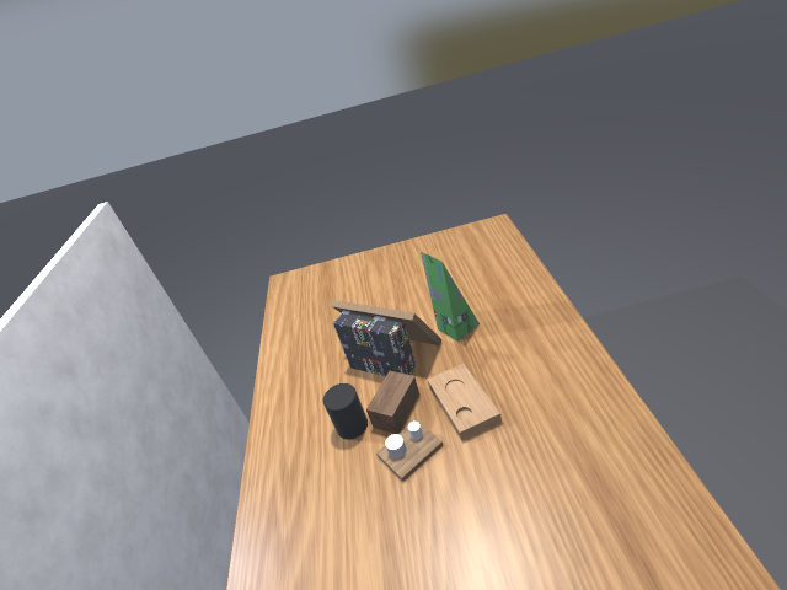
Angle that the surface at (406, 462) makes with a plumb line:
87 degrees
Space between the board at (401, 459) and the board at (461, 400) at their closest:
0.026 metres
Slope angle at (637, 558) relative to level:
0 degrees
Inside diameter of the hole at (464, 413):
0.024 metres
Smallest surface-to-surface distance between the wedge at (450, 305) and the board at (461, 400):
0.072 metres
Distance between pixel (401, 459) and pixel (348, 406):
0.104 metres
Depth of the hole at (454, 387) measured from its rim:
0.003 metres
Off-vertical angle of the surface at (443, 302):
0 degrees
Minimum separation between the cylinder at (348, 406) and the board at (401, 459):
0.048 metres
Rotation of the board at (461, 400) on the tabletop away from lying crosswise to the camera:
70 degrees
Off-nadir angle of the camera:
54 degrees
